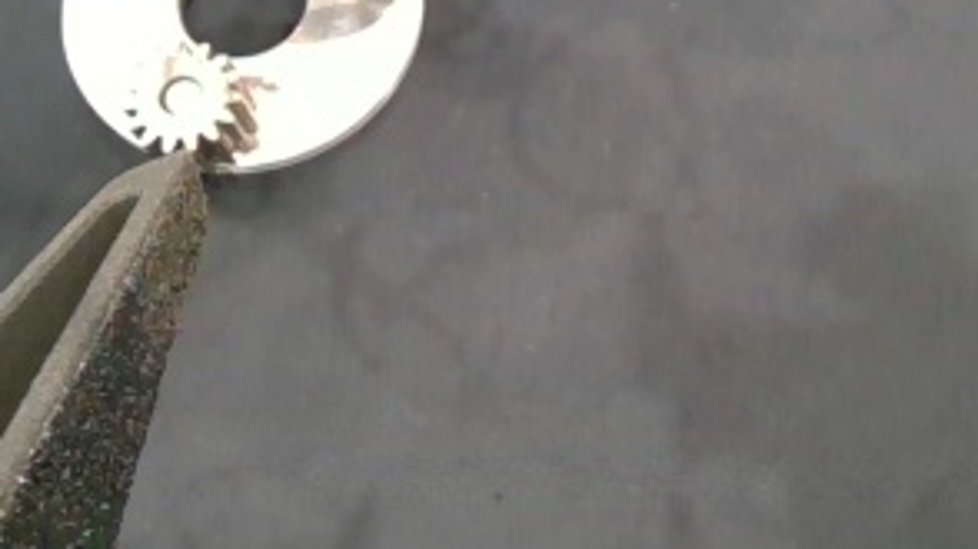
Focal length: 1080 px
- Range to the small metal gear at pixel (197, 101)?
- Approximately 39.2 cm
